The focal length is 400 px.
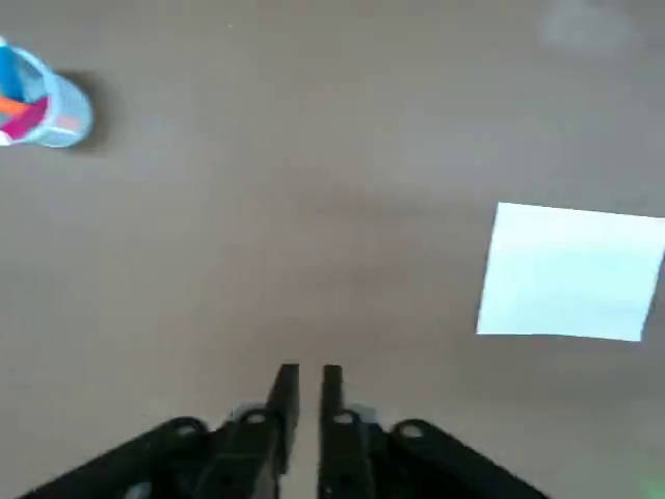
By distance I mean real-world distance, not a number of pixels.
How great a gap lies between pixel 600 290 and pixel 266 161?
0.574 metres

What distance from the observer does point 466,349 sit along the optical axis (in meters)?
0.643

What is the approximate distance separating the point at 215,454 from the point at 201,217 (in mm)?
471

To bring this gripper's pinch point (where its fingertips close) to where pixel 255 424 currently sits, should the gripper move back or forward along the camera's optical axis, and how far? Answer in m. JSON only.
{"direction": "back", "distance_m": 0.050}

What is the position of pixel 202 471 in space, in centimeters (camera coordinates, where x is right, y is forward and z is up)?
(-2.8, 8.4, -4.6)

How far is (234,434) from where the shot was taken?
0.102 meters

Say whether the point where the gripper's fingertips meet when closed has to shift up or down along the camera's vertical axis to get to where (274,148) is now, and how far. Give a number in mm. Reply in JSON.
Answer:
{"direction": "up", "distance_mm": 191}

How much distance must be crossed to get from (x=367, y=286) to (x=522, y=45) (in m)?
0.406

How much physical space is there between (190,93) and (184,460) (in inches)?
19.27

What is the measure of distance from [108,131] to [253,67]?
193 mm

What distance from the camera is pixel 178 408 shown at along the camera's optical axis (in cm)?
56.9

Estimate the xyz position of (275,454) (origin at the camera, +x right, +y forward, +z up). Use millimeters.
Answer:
(-16, 111, -55)

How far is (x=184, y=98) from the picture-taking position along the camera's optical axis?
1.622 feet

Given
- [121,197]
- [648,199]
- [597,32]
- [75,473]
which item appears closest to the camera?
[75,473]

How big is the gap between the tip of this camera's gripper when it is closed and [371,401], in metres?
0.508

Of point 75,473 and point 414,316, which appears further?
point 414,316

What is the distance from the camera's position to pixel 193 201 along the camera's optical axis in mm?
520

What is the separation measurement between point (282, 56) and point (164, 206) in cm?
24.2

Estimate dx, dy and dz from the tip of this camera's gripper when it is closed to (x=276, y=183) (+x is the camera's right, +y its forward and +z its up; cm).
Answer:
(-6.8, 38.1, 14.6)

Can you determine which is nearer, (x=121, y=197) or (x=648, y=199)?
(x=121, y=197)

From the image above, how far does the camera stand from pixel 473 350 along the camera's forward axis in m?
0.646

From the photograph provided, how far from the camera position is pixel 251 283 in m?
0.556

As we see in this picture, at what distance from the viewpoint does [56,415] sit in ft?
1.767

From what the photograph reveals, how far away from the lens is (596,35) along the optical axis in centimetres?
58.3

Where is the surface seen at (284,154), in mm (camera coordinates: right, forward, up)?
(-66, 532, 133)

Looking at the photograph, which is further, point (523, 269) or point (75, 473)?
point (523, 269)

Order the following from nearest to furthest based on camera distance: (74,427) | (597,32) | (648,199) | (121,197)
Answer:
(121,197)
(74,427)
(597,32)
(648,199)
